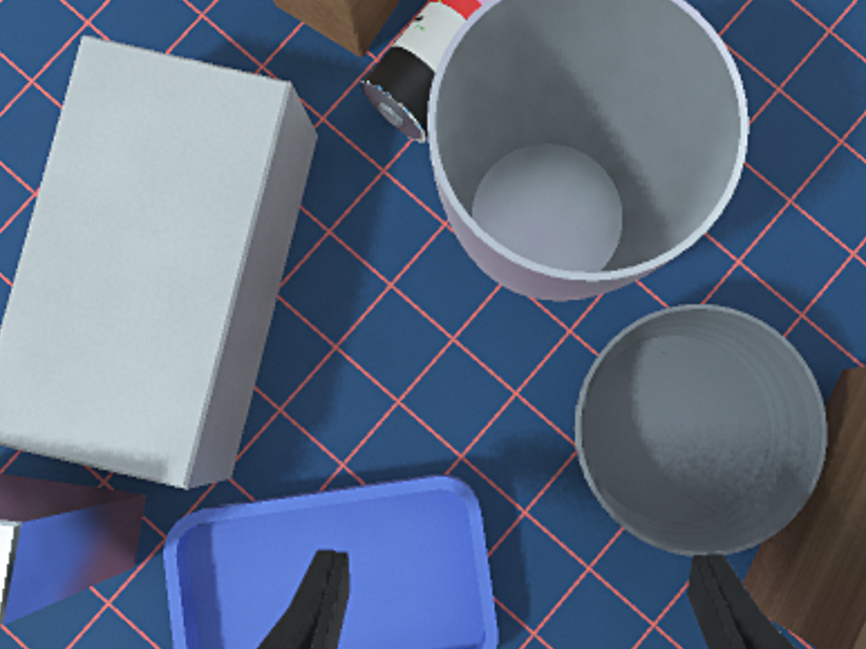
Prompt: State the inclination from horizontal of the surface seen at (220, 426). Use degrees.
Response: 90

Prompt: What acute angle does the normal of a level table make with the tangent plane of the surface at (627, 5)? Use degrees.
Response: 1

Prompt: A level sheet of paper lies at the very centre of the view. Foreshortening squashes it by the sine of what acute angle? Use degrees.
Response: 82

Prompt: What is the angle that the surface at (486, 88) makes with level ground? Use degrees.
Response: 84

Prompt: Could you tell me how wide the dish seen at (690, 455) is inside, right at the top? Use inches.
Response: 2.2

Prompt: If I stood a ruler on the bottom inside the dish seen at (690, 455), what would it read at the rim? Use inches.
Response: 0.8

